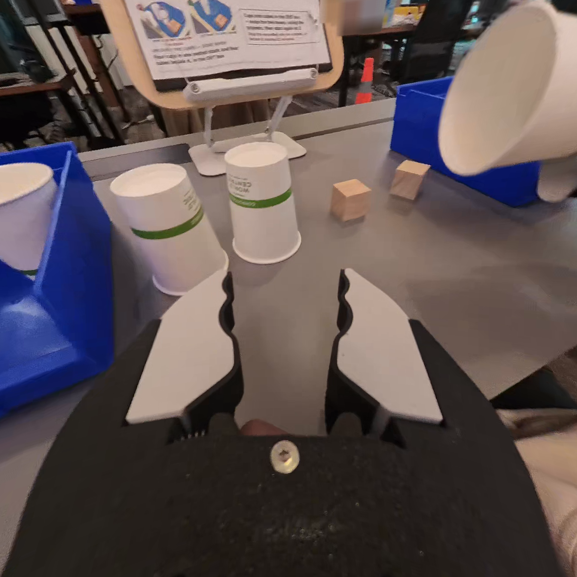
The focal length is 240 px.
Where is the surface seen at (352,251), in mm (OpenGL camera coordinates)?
(80, 47, -304)

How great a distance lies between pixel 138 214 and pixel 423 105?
46.9 centimetres

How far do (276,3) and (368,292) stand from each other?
494 mm

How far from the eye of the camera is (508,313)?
0.771ft

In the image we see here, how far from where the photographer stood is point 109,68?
4.016 meters

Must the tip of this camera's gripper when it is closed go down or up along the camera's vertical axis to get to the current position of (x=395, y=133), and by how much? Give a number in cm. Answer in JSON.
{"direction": "up", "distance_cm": 29.5}

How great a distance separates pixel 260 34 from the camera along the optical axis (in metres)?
0.357

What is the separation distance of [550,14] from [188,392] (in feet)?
0.805

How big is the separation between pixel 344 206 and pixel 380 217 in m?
0.061

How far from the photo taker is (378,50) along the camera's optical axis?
3980 mm

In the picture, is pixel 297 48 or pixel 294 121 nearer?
pixel 297 48

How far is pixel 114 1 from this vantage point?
300 mm

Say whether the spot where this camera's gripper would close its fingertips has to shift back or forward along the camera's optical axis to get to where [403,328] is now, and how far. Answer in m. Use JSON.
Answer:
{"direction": "back", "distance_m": 0.057}

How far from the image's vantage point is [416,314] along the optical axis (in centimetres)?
23.8

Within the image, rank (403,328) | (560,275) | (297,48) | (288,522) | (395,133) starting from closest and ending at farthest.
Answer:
(288,522), (403,328), (560,275), (297,48), (395,133)

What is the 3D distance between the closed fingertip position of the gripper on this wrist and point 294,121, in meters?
0.674

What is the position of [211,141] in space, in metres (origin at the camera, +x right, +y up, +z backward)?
(-0.160, 0.303, -0.501)

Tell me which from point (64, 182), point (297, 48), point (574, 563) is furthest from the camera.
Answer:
point (297, 48)

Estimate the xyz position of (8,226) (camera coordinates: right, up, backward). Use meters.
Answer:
(-0.232, 0.052, -0.200)

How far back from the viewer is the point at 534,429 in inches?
9.78

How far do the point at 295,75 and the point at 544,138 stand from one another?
1.176 feet

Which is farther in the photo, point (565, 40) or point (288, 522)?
point (565, 40)

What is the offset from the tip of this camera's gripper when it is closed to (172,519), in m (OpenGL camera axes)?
(-0.018, -0.049, 0.102)

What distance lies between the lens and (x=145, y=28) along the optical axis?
0.315 meters

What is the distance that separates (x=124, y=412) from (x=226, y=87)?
1.407 feet

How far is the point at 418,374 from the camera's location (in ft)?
0.230

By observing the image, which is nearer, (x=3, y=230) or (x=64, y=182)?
(x=3, y=230)
